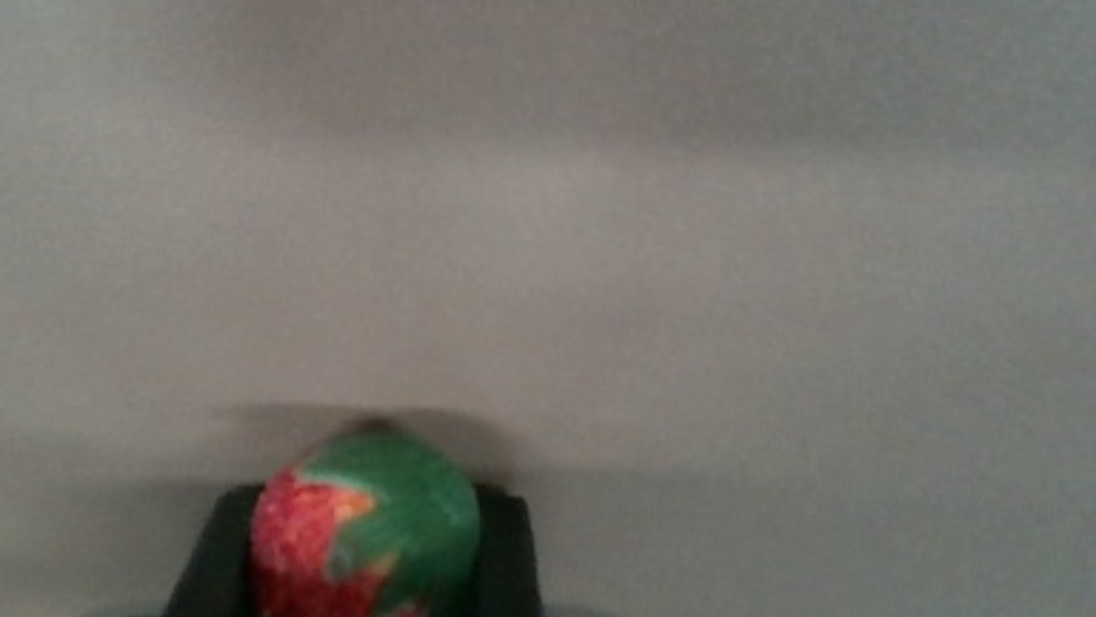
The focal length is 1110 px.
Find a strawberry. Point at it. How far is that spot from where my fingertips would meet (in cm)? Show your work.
Where the fingertips would meet: pixel (376, 564), depth ~ 16.4 cm
Strawberry: pixel (369, 527), depth ~ 13.3 cm
Forward = object depth - fingertip depth = 13.3 - 16.4 = -3.1 cm
Right of the fingertips ~ 0.1 cm
Down from the fingertips ~ -1.6 cm
Straight-line distance = sqrt(forward**2 + right**2 + down**2) = sqrt((-3.1)**2 + 0.1**2 + (-1.6)**2) = 3.5 cm
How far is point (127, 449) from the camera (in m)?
0.151
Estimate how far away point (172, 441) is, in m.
0.151
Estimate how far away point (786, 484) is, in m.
0.152
